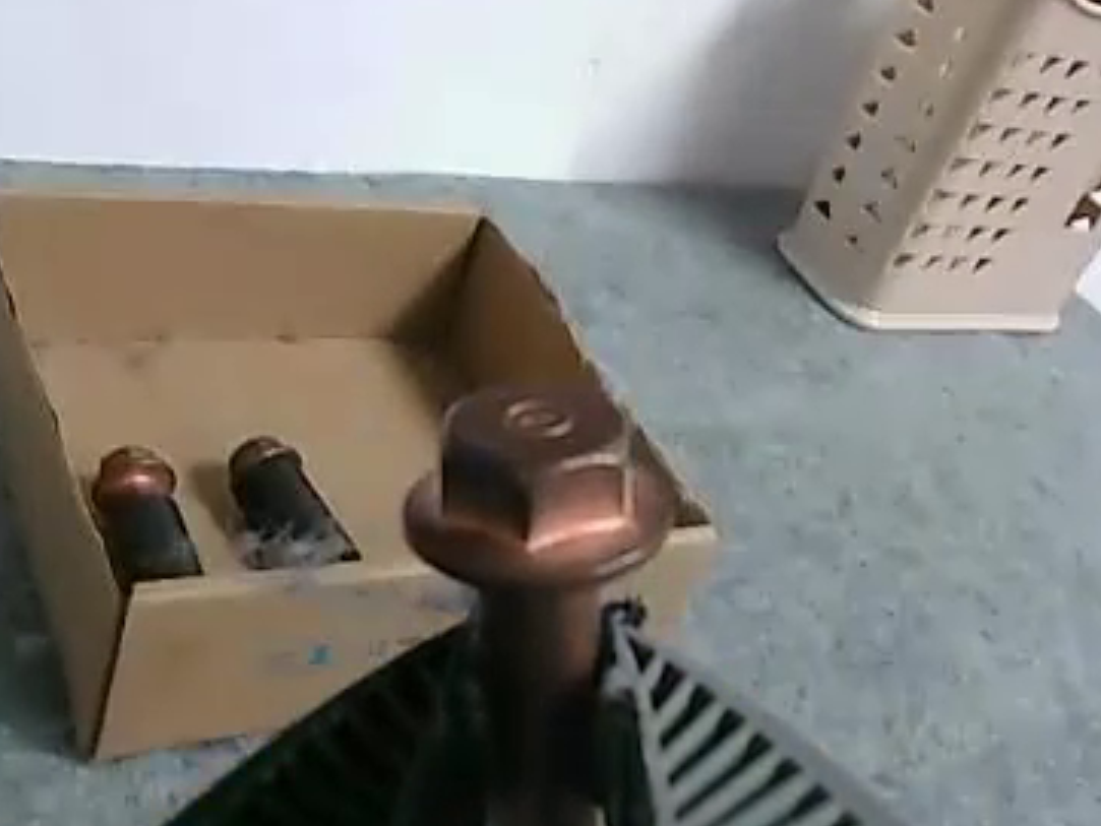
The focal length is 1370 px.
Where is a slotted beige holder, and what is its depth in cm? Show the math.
Location: (1020, 108)
Edges: (920, 327), (1080, 2)
Size in pixels = √((1080 - 920)² + (327 - 2)²) = 362 px
Real size ≈ 16.0 cm
Depth = focal length × real size / size in pixels = 1370 × 16.0 / 362 = 60.6 cm
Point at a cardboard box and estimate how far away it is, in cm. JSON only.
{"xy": [184, 324], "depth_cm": 42.5}
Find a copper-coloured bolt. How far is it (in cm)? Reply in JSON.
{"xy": [544, 507], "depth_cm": 10.8}
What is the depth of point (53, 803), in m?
0.293
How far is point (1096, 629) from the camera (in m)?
0.493
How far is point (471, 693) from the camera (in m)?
0.122
